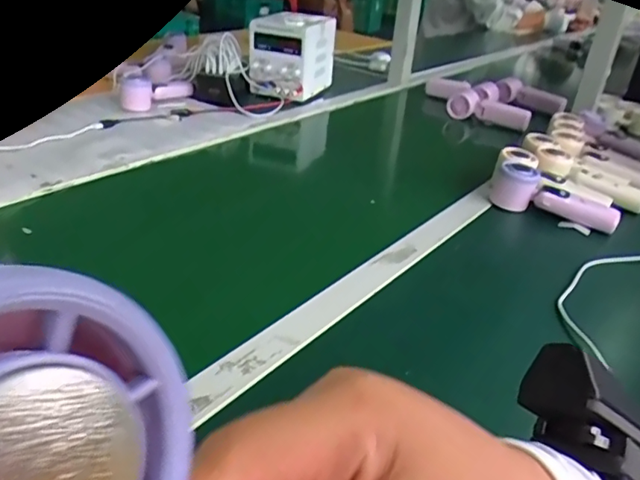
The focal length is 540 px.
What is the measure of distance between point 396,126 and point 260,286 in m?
0.592

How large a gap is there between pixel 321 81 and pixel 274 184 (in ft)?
0.869

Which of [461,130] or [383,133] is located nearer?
[461,130]

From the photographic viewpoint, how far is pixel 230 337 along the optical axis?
4.169 feet

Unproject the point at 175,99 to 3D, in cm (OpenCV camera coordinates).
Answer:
(-29.8, -29.0, 111.0)

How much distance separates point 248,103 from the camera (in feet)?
3.979

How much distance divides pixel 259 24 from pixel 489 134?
21.70 inches

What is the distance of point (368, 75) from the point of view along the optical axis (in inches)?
62.14

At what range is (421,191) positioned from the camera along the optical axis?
152.4 cm

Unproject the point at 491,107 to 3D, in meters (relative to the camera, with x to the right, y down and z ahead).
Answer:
(0.371, -0.286, 1.161)

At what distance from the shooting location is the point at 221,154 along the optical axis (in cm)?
119.4

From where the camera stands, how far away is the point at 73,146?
2.643ft

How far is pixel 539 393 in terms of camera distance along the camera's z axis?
0.717 feet

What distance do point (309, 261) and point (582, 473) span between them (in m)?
1.147

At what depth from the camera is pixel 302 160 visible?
1250 millimetres

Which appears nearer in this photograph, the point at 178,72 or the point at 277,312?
the point at 178,72

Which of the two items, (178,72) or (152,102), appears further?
(178,72)

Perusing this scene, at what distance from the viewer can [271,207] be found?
4.123 feet

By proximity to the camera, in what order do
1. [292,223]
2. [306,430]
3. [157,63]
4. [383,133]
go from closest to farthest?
[306,430]
[157,63]
[292,223]
[383,133]

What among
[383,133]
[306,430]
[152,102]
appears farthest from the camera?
[383,133]

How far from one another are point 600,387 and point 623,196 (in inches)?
27.38

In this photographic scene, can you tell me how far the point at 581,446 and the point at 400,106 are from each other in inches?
52.24

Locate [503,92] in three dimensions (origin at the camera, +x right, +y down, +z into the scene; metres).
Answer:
(0.453, -0.364, 1.325)
